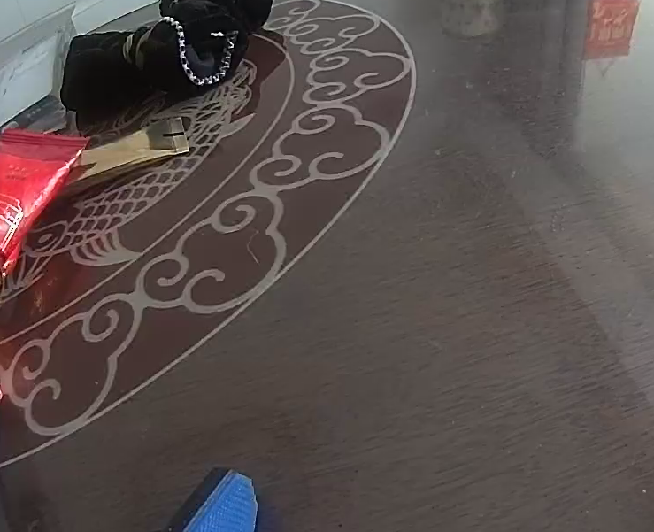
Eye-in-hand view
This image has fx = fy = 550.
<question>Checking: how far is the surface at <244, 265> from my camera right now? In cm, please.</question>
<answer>16.7</answer>
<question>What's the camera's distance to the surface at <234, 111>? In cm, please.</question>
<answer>23.4</answer>
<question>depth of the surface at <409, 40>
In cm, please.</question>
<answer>25.1</answer>
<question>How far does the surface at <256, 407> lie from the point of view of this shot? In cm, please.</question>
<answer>13.3</answer>
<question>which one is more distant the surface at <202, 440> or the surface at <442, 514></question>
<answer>surface at <202, 440></answer>
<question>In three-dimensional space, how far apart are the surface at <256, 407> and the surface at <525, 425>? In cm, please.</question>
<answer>6.5</answer>
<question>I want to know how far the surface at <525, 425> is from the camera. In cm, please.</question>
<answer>11.3</answer>
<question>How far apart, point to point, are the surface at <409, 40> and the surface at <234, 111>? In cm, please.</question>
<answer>9.1</answer>
